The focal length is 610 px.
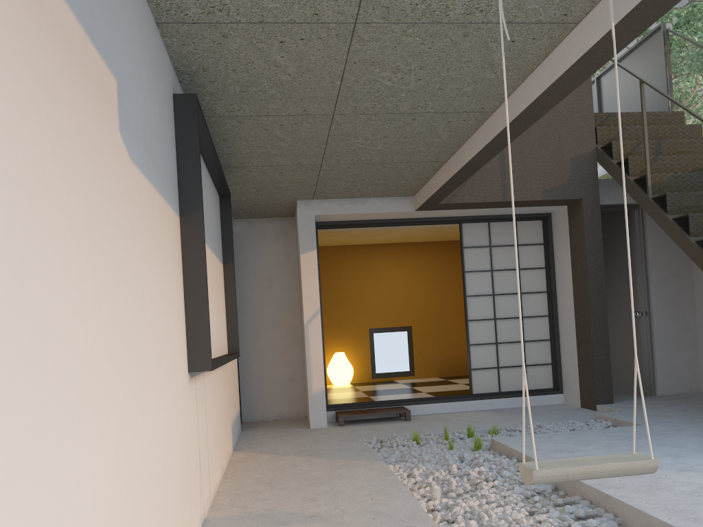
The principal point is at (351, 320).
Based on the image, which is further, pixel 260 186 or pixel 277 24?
pixel 260 186

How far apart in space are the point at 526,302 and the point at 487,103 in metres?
3.35

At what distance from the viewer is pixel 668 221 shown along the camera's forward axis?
4.84 metres

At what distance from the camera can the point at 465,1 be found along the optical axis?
2415mm

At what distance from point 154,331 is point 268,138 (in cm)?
225

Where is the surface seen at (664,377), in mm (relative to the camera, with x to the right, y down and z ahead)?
(3204, 576, 6197)

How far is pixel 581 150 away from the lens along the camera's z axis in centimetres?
582

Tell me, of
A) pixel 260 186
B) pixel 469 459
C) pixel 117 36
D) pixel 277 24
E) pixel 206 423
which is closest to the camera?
pixel 117 36

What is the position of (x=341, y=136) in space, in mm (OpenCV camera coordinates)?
(-65, -1214, 3987)

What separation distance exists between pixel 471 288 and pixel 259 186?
2.57 meters

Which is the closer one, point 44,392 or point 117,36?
point 44,392

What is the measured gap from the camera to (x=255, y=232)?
258 inches

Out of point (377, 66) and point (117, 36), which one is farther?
point (377, 66)

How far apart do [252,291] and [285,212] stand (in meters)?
0.92

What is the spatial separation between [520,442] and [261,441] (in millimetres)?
2200

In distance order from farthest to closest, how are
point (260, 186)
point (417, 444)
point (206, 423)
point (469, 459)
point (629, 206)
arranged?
point (629, 206) > point (260, 186) > point (417, 444) > point (469, 459) > point (206, 423)

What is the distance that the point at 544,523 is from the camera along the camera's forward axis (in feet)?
8.98

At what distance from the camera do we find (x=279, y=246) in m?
6.59

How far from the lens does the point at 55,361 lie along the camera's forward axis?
1.15 m

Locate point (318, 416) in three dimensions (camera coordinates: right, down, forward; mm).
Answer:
(-311, 910, 5776)

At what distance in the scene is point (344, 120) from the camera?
3.69 metres

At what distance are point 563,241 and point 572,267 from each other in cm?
32

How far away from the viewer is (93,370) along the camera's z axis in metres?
1.38
